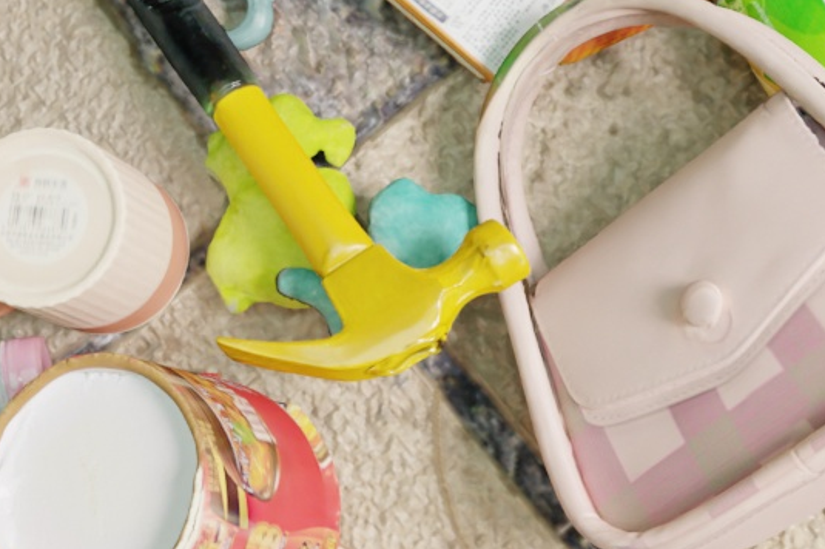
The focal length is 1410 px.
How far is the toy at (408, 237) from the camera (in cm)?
64.7
